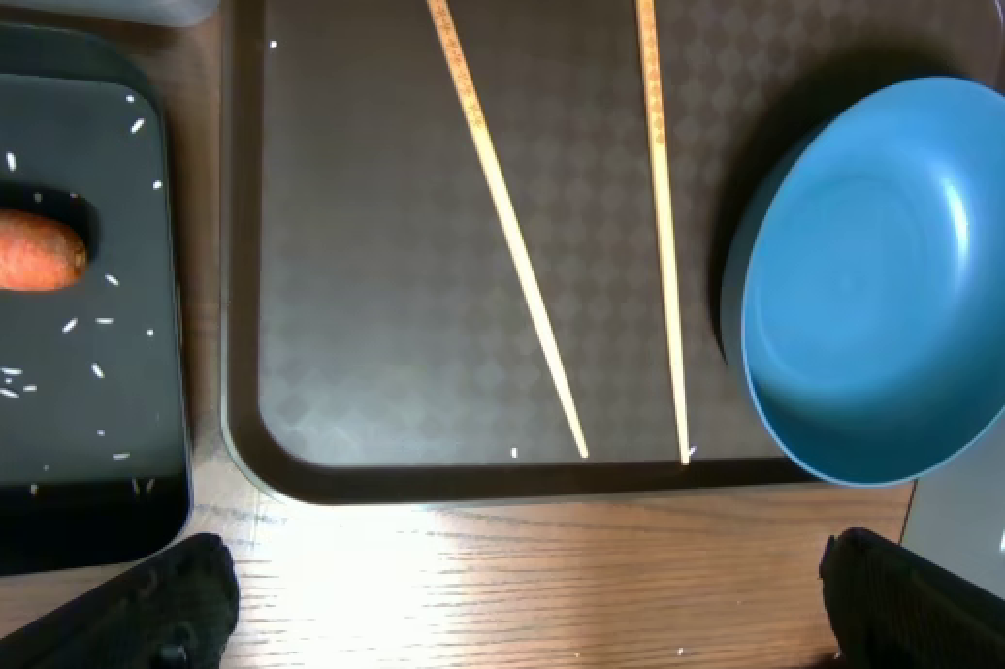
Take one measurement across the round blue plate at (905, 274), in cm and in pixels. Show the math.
Actual span ≈ 20.0 cm
Edges: (835, 482), (969, 81)
Apparent span = √((969 − 835)² + (482 − 81)²) = 423 px
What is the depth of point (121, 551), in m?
0.244
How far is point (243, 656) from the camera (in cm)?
30.0
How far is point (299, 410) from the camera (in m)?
0.278
